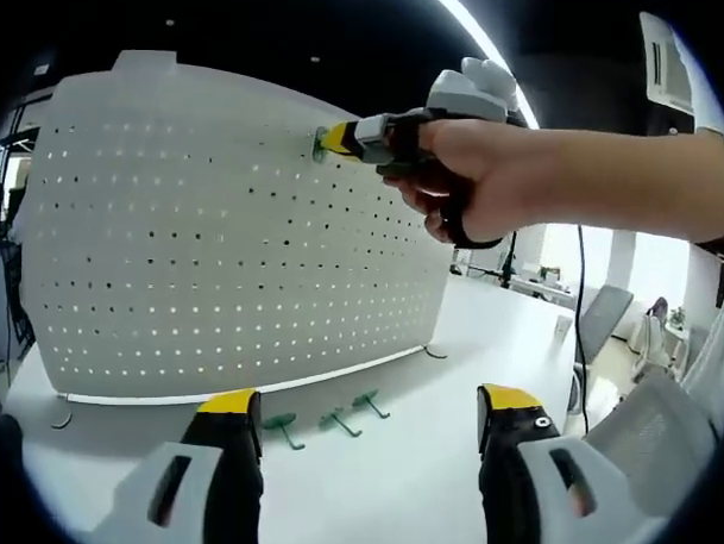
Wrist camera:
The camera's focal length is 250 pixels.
Input: Is the spot at pixel <245, 101> in front of the spot at pixel <357, 195>, as seen from the camera? True or false?
Output: True
Input: Between the spot at pixel <275, 344> and the spot at pixel <228, 149>, which is nearer the lens?
Output: spot at pixel <228, 149>
Input: How far is the spot at pixel <510, 300> beyond the spot at pixel <346, 362> as seen from the camera? In cm, please. Leave out the unit.
Output: 93.0
